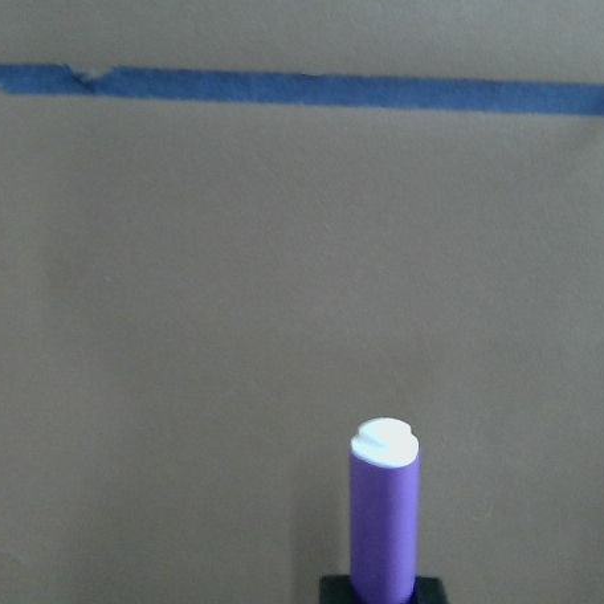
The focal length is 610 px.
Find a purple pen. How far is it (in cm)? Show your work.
Position in the image: (386, 448)
Edge pixels: (351, 510), (417, 510)
Apparent size = 417 - 351 = 66 px
Real size: about 1.5 cm
Distance = focal length * real size / apparent size = 610 * 1.5 / 66 = 13.9 cm
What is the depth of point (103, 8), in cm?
20.2
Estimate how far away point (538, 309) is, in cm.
20.4
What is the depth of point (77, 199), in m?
0.208
